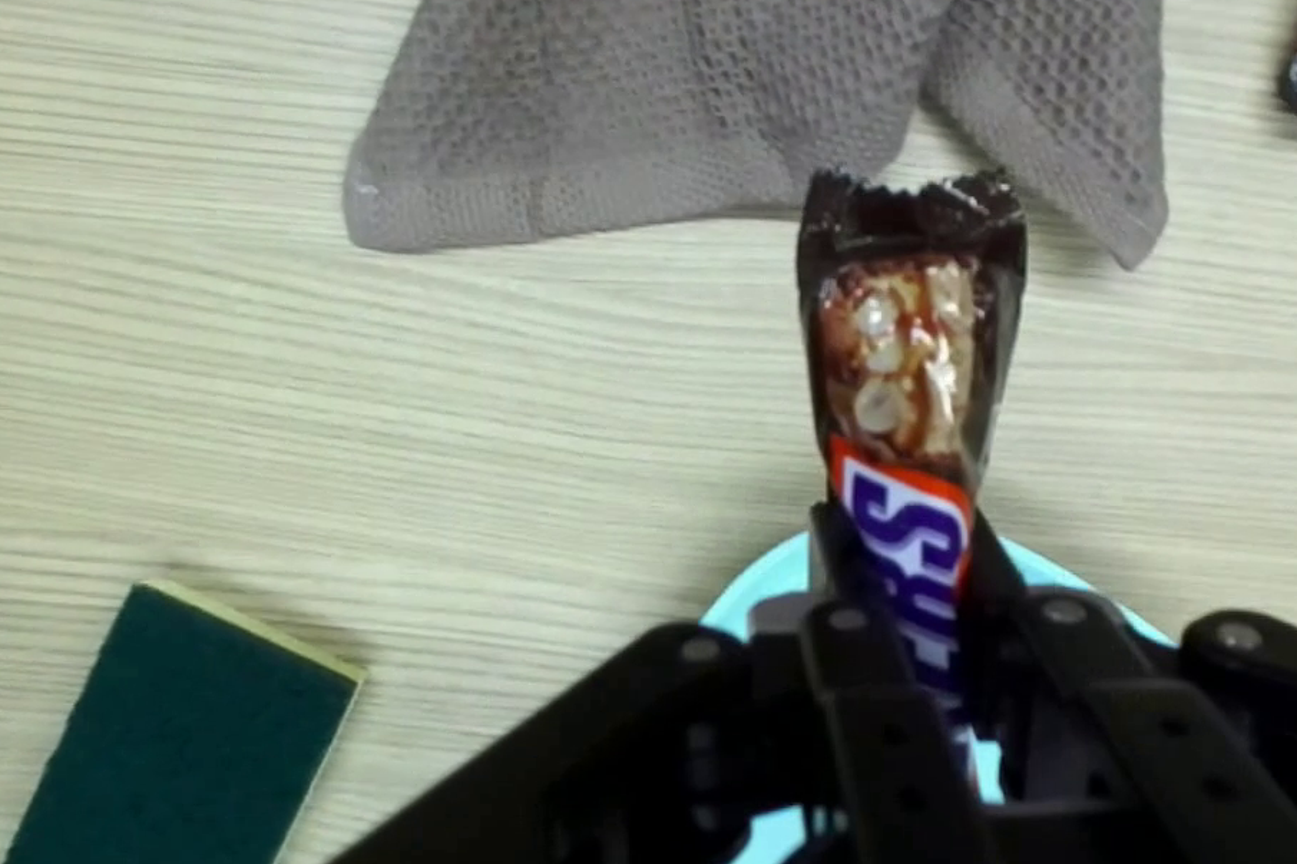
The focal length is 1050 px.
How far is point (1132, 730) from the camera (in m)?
0.10
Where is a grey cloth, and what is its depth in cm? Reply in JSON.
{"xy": [641, 99], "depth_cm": 30.4}
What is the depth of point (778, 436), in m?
0.32
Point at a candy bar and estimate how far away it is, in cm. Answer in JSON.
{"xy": [899, 357], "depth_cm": 14.3}
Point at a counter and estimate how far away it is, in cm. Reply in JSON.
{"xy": [211, 387], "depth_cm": 31.1}
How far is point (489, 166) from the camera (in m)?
0.30
